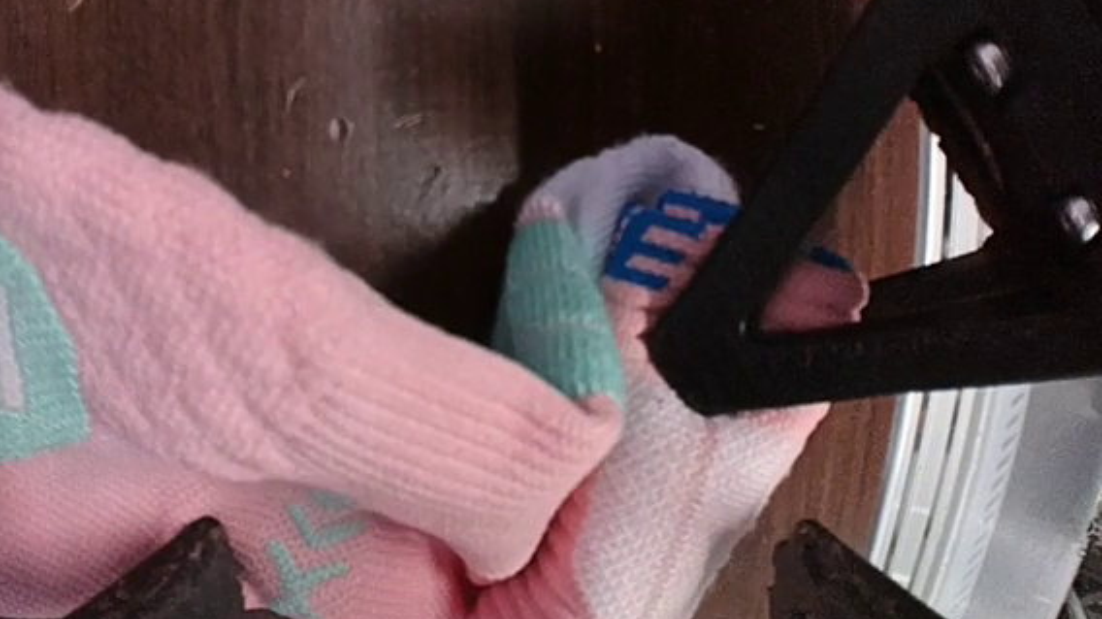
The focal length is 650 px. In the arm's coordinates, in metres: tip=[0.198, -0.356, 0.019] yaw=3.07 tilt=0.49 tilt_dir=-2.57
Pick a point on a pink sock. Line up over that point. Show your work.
Pink sock: at (629, 557)
Where the gripper would land: (505, 567)
Offset right in the image ≈ 0.014 m
Offset up in the image ≈ 0.007 m
Image right, in the arm's axes = (cos(yaw), sin(yaw)) = (cos(3.07), sin(3.07)) = (-0.997, 0.072)
Image up, in the arm's axes = (-sin(yaw), cos(yaw)) = (-0.072, -0.997)
Move = offset right × image right + offset up × image up = 0.014 × (-0.997, 0.072) + 0.007 × (-0.072, -0.997) = (-0.014, -0.006) m
Target = tip + move = (0.198, -0.356) + (-0.014, -0.006) = (0.184, -0.362) m
Length of the move = √((-0.014)² + (-0.006)²) = 0.015 m
Lined up before the move (within 0.02 m)? 0.015 < 0.02, so yes
